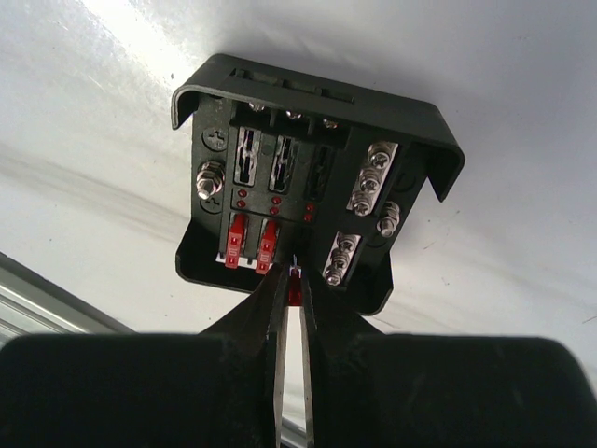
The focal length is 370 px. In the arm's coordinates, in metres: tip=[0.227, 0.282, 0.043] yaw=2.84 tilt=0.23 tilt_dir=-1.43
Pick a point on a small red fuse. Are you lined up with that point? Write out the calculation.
Small red fuse: pixel (237, 231)
Going straight down, the gripper lands at: (287, 270)
Offset right in the image: about -0.018 m
Offset up in the image: about 0.018 m
Image right, in the arm's axes = (cos(yaw), sin(yaw)) = (cos(2.84), sin(2.84)) = (-0.955, 0.297)
Image up, in the arm's axes = (-sin(yaw), cos(yaw)) = (-0.297, -0.955)
Move = offset right * image right + offset up * image up = -0.018 * (-0.955, 0.297) + 0.018 * (-0.297, -0.955) = (0.012, -0.023) m
New position = tip + move = (0.227, 0.282) + (0.012, -0.023) = (0.239, 0.259) m
Length of the move = sqrt(0.012^2 + (-0.023)^2) = 0.026 m
Lined up (within 0.02 m)? 0.026 >= 0.02, so no
